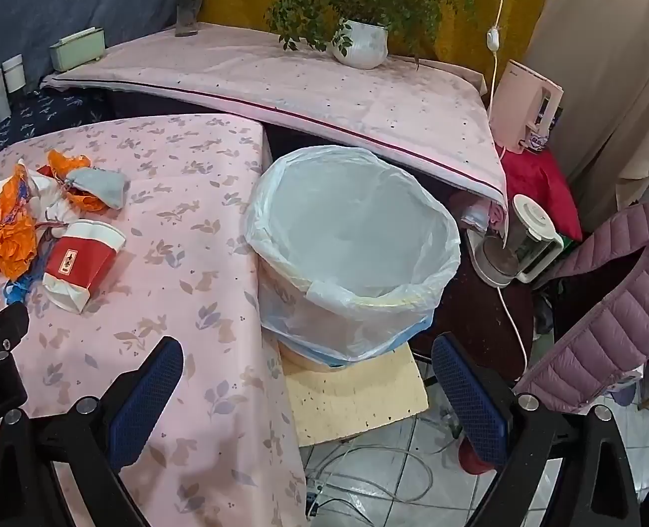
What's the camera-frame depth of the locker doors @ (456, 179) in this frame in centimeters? not in frame
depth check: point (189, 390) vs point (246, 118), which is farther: point (246, 118)
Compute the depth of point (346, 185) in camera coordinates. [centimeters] 45.6
